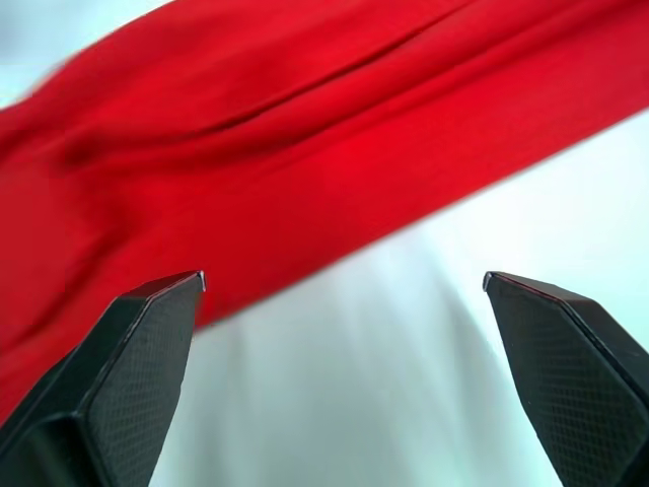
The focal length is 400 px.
- If you stretched a string from pixel x=429, y=20 straight to pixel x=366, y=344, how long would it be? Report lengths in inches.
- 5.0 inches.
- What's the camera depth reading for pixel x=253, y=420? Report lengths in inches.
- 4.9 inches.
- What's farther from the viewpoint: pixel x=456, y=418 or pixel x=429, y=20?
- Pixel x=429, y=20.
- What depth does the camera see pixel x=616, y=333 at? Report lengths in inches.
- 2.5 inches.
- Estimate the camera's range to pixel x=313, y=359. Report lengths in inches.
- 5.2 inches.
- Give me the depth of pixel x=415, y=314. Report lengths in inches.
- 5.2 inches.
